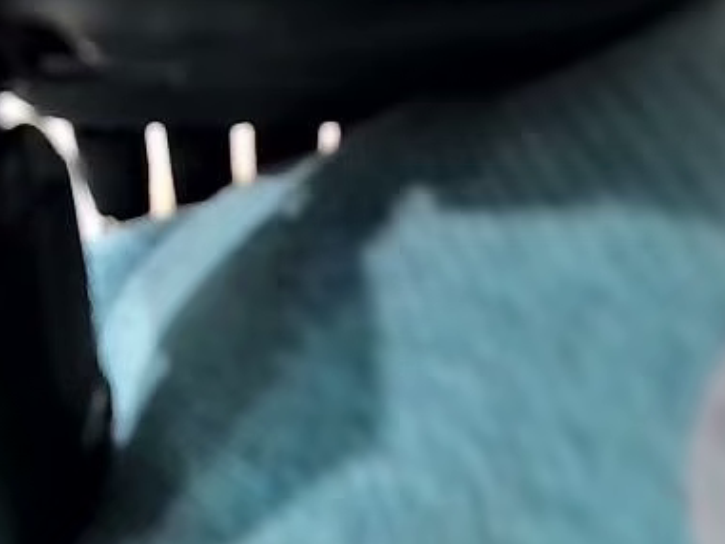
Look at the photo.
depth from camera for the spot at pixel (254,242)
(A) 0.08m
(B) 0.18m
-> (A) 0.08m
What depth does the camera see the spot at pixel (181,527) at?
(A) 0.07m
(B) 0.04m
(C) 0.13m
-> (A) 0.07m
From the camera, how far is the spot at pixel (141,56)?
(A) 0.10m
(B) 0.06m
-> (B) 0.06m
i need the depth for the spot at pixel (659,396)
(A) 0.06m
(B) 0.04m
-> (A) 0.06m
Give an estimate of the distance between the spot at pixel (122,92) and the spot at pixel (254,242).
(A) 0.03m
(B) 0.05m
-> (A) 0.03m
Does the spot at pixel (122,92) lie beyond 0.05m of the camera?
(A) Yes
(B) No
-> (A) Yes
